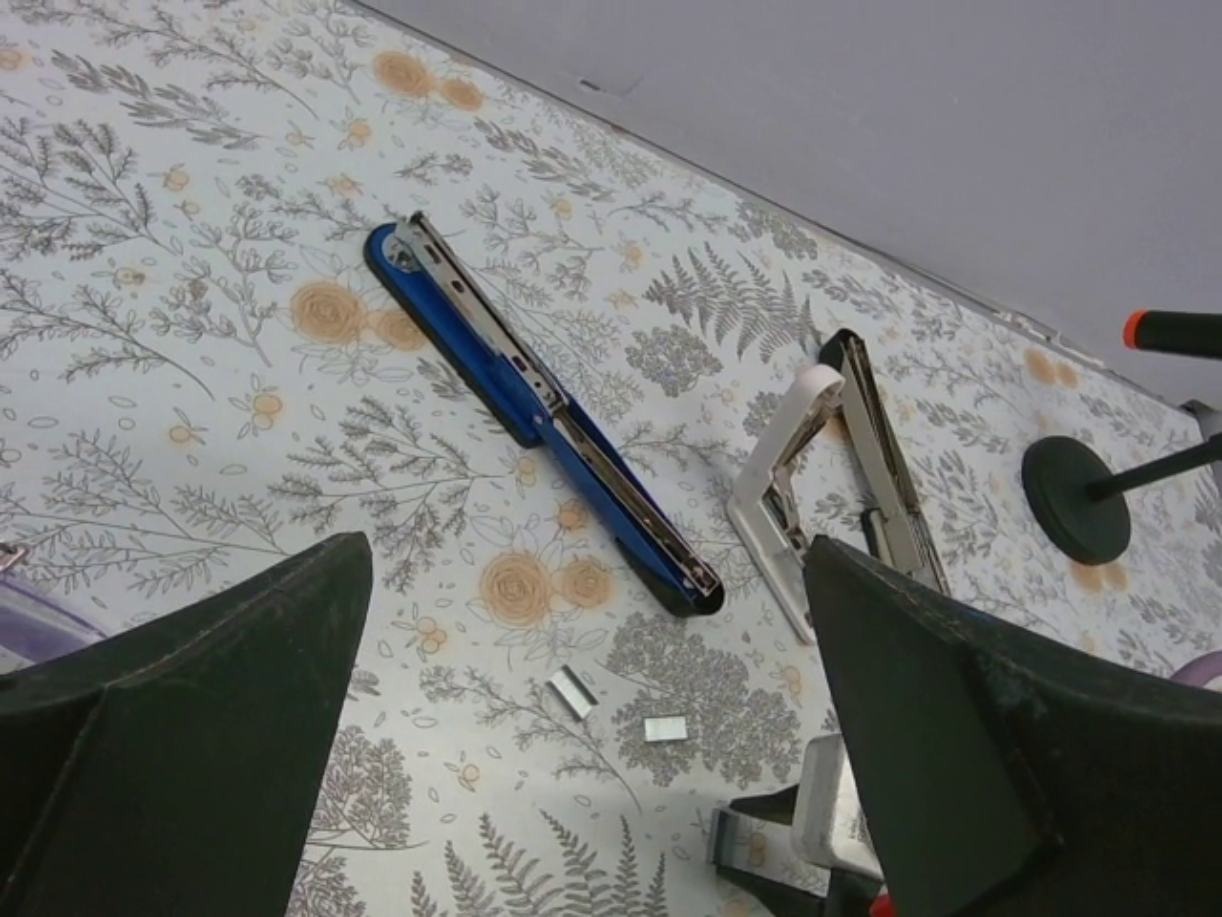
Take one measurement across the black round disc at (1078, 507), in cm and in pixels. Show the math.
Physical span: about 11.3 cm
Edges: (1044, 437), (1106, 562)
Apparent span = sqrt((1106 - 1044)^2 + (562 - 437)^2) = 140 px
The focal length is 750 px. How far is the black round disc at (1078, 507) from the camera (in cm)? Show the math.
Distance from the camera = focal length * physical span / apparent span = 750 * 11.3 / 140 = 60.5 cm
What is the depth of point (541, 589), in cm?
40.1
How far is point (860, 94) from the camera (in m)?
0.554
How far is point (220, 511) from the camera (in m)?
0.347
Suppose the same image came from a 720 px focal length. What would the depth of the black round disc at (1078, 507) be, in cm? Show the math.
Distance from the camera = focal length * physical span / apparent span = 720 * 11.3 / 140 = 58.1 cm
